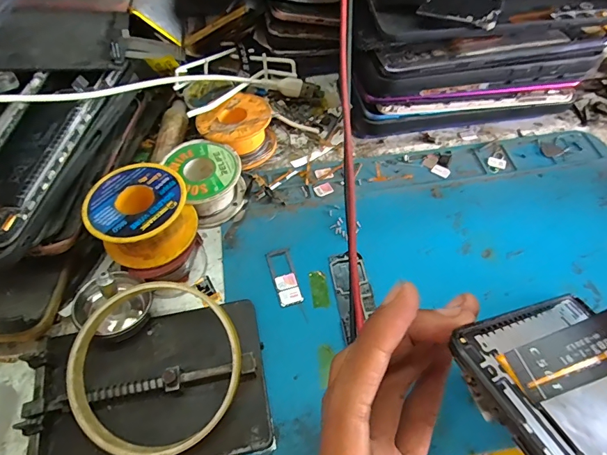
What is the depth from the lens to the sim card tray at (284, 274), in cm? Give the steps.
Opposite edges: (276, 250), (292, 305)
Real span parallel to the image plane: about 3.5 cm
Span in pixels = sqrt((292 - 276)^2 + (305 - 250)^2) = 57 px
Focal length: about 400 px
Depth = focal length * real span / span in pixels = 400 * 3.5 / 57 = 24.6 cm
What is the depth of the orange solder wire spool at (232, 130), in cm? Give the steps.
Opposite edges: (204, 138), (268, 102)
Real span parallel to the image plane: about 5.4 cm
Span in pixels = sqrt((268 - 204)^2 + (138 - 102)^2) = 73 px
Depth = focal length * real span / span in pixels = 400 * 5.4 / 73 = 29.6 cm
